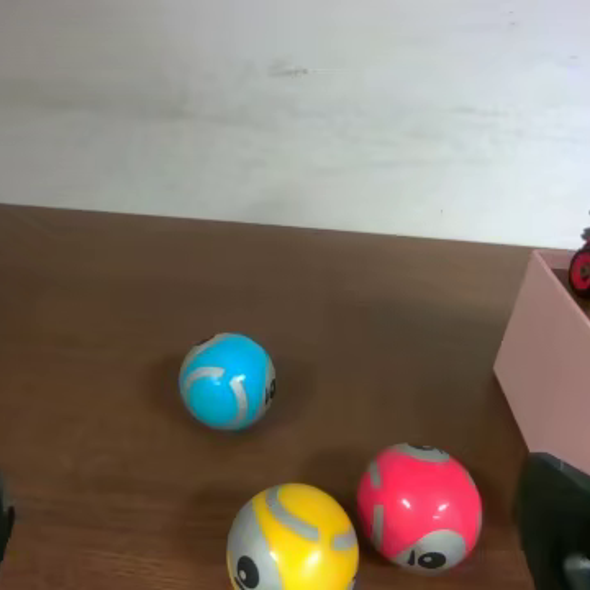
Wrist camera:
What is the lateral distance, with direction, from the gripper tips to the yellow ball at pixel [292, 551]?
1.1 centimetres to the right
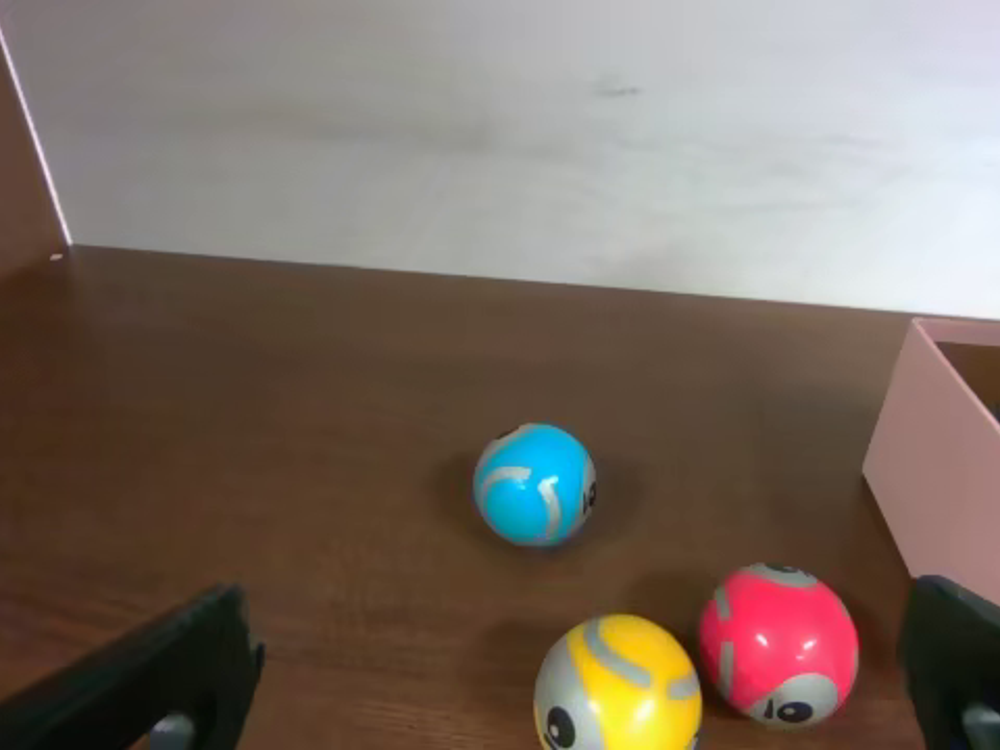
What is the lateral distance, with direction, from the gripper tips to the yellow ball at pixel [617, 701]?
1.1 centimetres to the right
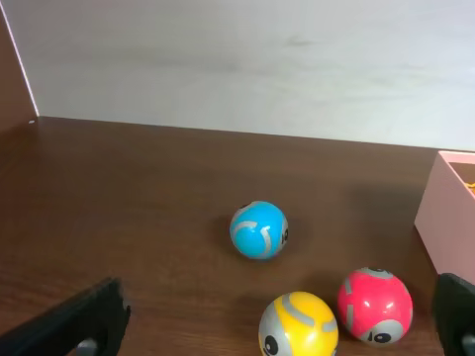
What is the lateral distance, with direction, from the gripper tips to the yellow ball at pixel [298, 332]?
1.1 centimetres to the right
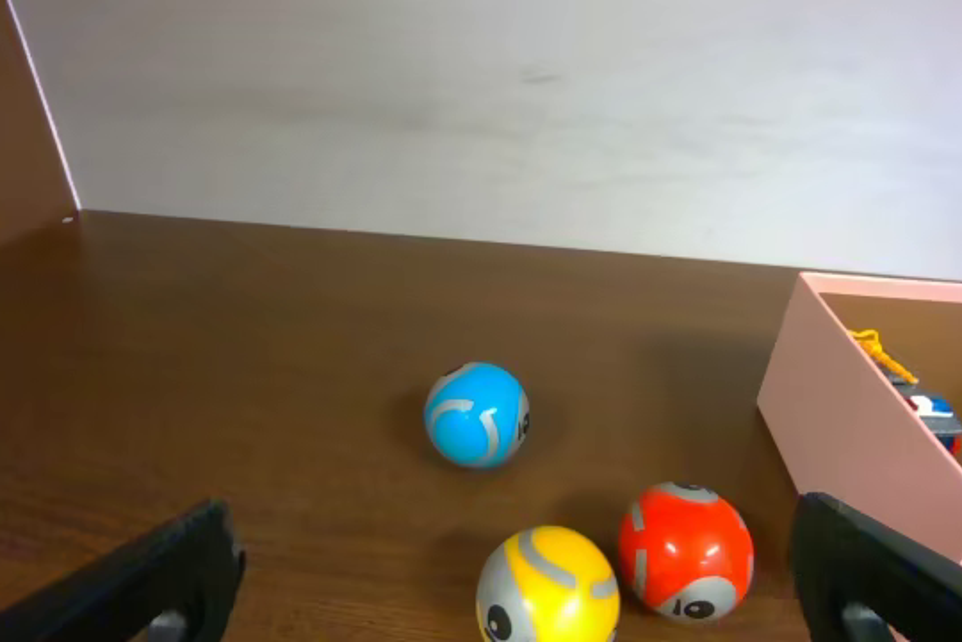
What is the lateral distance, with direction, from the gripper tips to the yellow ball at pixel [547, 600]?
1.1 centimetres to the right
